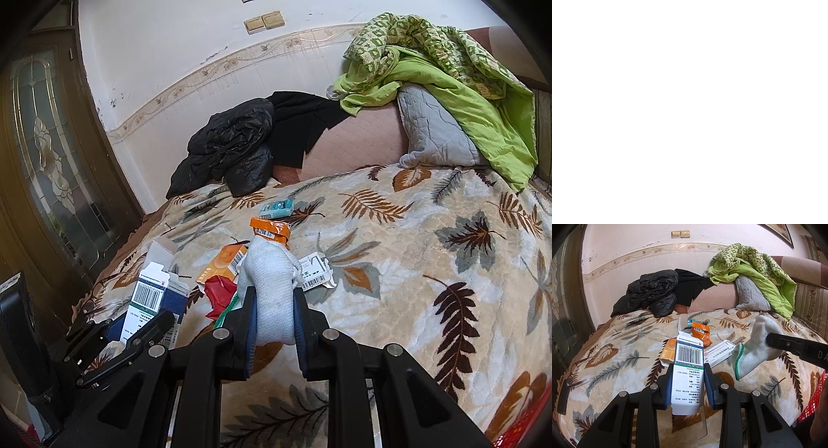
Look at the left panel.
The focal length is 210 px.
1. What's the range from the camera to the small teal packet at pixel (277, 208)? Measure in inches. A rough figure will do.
19 inches
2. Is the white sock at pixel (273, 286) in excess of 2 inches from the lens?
yes
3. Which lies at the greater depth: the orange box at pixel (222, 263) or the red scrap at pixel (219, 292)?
the orange box
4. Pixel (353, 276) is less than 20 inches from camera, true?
yes
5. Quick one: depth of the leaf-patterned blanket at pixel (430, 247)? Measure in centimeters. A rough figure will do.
25 centimeters
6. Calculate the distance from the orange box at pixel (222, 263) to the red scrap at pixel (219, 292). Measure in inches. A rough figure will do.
3 inches
